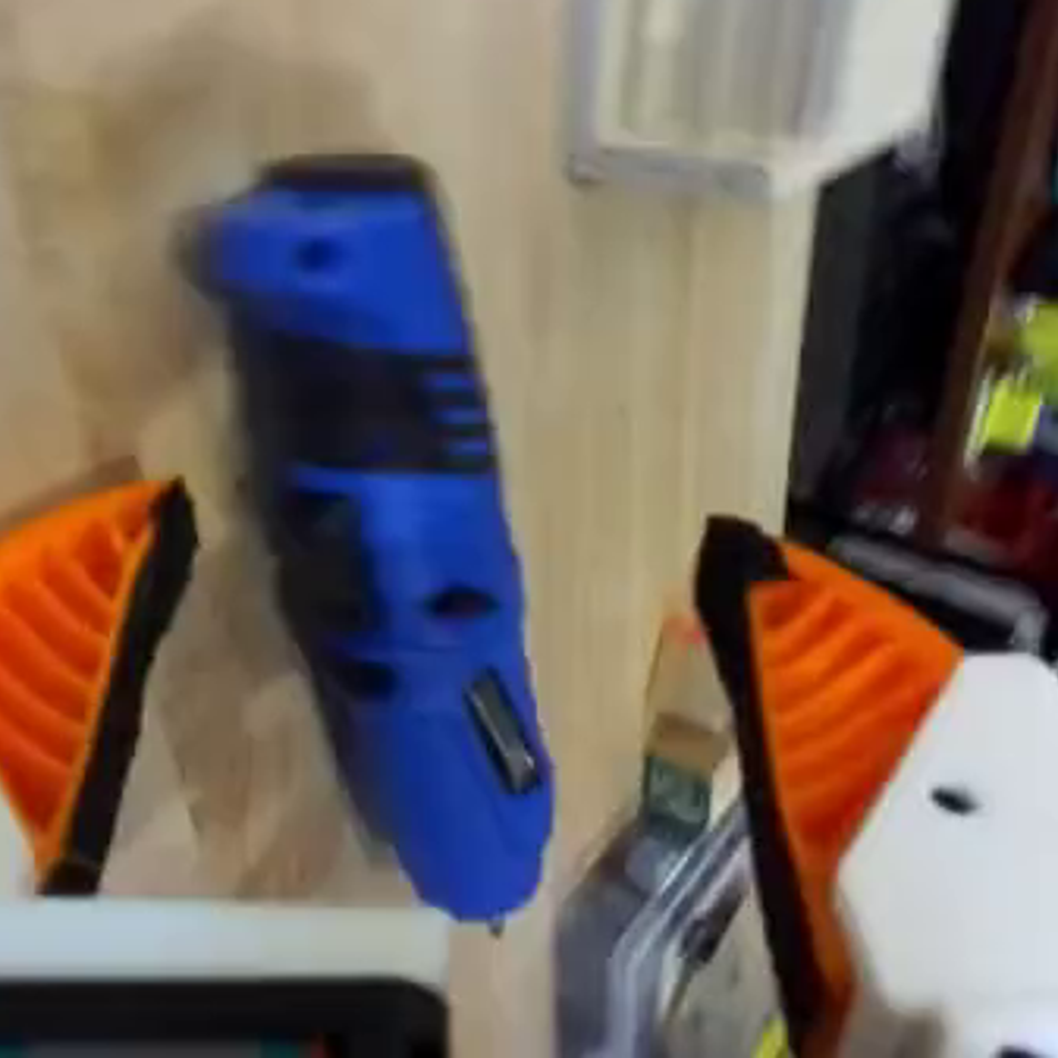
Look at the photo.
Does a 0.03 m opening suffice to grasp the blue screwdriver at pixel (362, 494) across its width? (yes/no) No.
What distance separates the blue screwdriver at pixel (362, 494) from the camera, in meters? Looks like 0.211 m.
